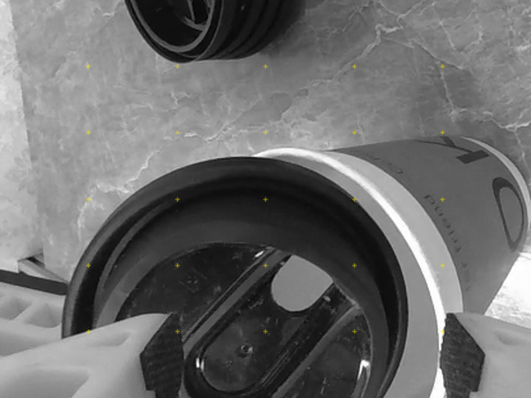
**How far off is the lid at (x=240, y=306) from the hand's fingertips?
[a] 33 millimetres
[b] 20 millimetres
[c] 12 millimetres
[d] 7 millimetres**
a

